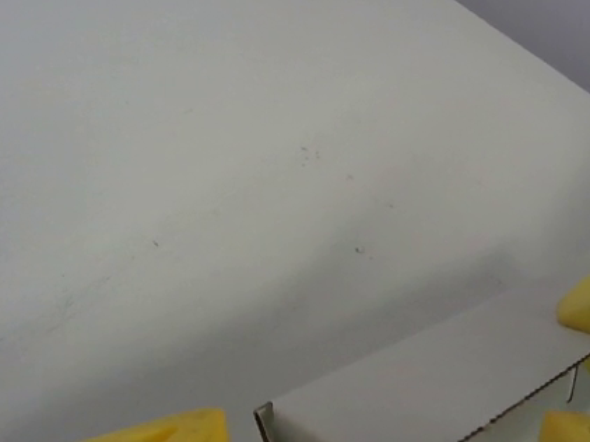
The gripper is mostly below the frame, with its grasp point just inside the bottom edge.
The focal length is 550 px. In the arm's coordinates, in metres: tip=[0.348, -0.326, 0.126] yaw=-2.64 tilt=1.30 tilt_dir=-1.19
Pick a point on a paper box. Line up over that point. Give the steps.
Paper box: pixel (441, 421)
Where the gripper would land: below the picture
Offset right in the picture ≈ 0.013 m
Offset up in the picture ≈ 0.008 m
Picture right, in the arm's axes = (cos(yaw), sin(yaw)) = (cos(-2.64), sin(-2.64)) = (-0.877, -0.481)
Picture up, in the arm's axes = (-sin(yaw), cos(yaw)) = (0.481, -0.877)
Move = offset right × picture right + offset up × picture up = 0.013 × (-0.877, -0.481) + 0.008 × (0.481, -0.877) = (-0.008, -0.013) m
Target = tip + move = (0.348, -0.326) + (-0.008, -0.013) = (0.340, -0.339) m
Length of the move = √((-0.008)² + (-0.013)²) = 0.015 m
Lined up already (within 0.02 m)? 0.015 < 0.02, so yes
